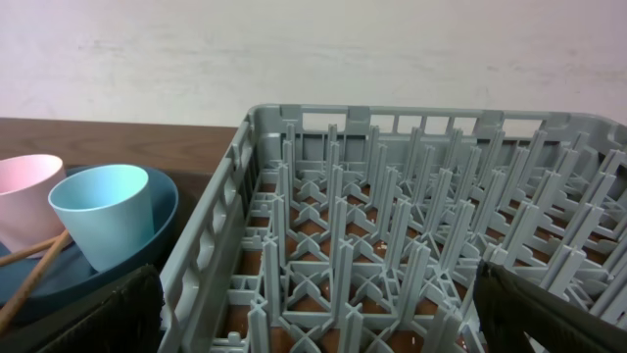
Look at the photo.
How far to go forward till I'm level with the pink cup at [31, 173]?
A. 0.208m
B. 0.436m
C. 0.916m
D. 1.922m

A.

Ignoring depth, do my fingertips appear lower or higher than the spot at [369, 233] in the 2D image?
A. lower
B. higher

A.

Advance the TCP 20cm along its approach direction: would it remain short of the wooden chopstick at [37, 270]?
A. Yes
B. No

B.

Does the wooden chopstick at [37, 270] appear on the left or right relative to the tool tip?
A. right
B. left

B.

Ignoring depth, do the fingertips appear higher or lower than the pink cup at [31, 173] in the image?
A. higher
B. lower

B.

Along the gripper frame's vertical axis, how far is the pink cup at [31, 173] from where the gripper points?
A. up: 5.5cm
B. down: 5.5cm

B.

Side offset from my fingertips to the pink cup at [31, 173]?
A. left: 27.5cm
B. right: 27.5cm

A.

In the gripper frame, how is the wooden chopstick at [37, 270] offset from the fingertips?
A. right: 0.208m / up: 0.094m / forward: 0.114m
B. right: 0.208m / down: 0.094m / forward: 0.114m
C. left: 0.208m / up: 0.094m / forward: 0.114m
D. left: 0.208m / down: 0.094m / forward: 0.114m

D.

